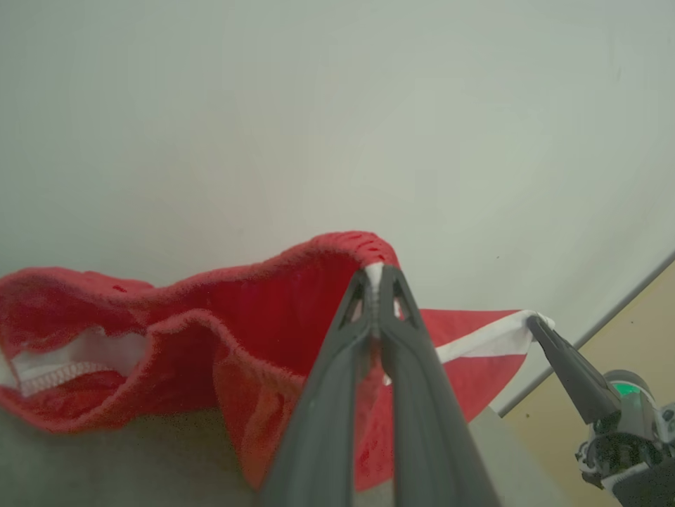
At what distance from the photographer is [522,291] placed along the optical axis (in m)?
0.70

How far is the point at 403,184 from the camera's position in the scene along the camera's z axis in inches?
16.77

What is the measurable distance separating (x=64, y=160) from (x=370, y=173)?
277 millimetres

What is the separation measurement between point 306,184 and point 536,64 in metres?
0.33

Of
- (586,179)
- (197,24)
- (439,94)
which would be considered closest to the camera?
(197,24)

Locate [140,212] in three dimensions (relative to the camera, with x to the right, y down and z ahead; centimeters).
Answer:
(-17.4, -3.6, 32.0)

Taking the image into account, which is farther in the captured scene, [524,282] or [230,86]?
[524,282]

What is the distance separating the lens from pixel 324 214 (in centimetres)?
40.0

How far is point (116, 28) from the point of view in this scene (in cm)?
25.2

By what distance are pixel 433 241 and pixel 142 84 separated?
38.6 centimetres

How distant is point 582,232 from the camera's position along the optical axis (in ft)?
2.22

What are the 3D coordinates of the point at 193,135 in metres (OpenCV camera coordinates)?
(-0.122, -0.100, 0.306)

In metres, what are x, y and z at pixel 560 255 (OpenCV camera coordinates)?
(0.476, 0.003, 0.688)

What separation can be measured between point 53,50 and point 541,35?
18.85 inches

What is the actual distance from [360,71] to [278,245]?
7.80 inches

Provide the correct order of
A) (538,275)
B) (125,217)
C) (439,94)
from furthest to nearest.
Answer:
(538,275), (439,94), (125,217)

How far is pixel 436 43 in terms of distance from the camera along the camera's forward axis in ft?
1.15

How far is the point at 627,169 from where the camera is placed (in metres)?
0.63

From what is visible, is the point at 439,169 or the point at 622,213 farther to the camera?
the point at 622,213

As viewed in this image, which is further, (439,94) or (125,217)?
(439,94)

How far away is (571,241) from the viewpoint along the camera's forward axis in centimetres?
67.8

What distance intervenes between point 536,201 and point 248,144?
480 millimetres

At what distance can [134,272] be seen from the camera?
0.34 meters
